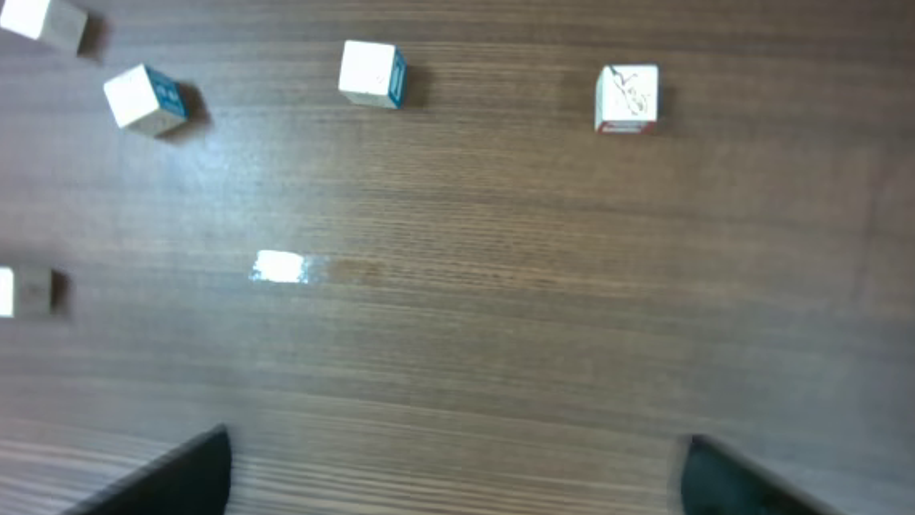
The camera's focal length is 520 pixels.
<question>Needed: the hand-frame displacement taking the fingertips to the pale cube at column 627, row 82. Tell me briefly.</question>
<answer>Roughly 3.7 inches right, 1.8 inches up and 9.2 inches forward.</answer>
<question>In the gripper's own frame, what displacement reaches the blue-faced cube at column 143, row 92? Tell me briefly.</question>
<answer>Move 7.6 inches left, 1.5 inches up and 10.2 inches forward.</answer>
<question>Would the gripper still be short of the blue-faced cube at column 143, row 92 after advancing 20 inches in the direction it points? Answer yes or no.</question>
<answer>no</answer>
